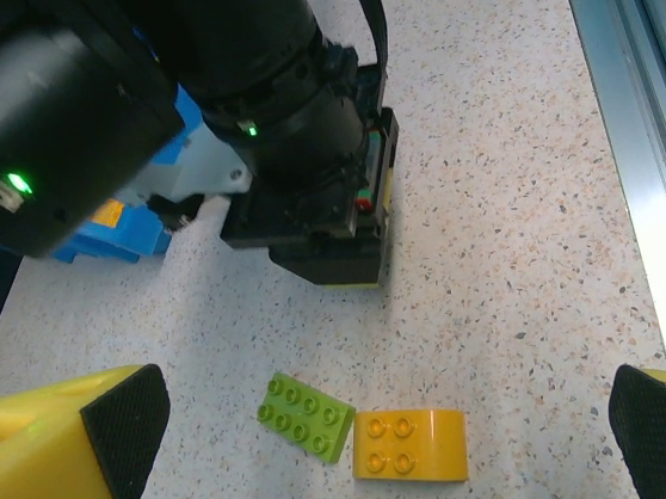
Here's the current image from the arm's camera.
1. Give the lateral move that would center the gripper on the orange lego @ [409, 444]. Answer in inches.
0.4 inches right
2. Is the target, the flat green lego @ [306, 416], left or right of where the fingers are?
left
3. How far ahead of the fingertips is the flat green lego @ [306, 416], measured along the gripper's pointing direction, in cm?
12.5 centimetres
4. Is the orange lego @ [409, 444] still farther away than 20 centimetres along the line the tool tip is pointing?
no
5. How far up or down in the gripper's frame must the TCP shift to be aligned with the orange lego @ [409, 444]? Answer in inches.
5.0 inches down
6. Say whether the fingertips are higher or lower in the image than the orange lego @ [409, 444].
higher
